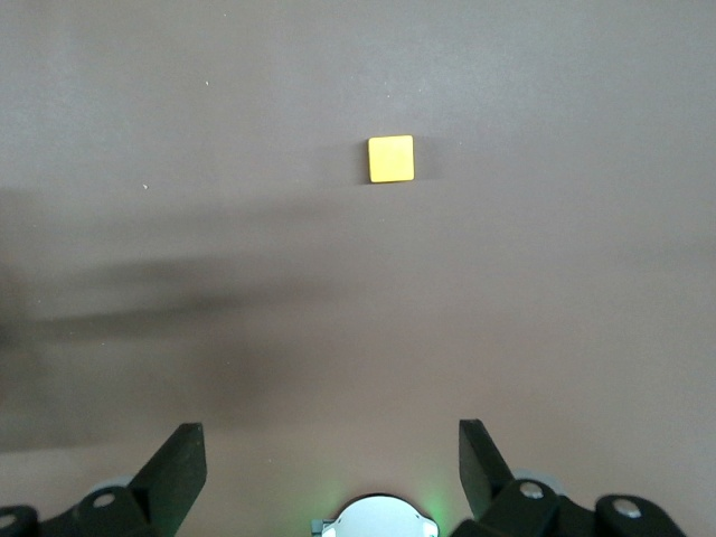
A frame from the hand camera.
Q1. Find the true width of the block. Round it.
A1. 5 cm

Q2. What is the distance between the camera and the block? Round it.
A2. 49 cm

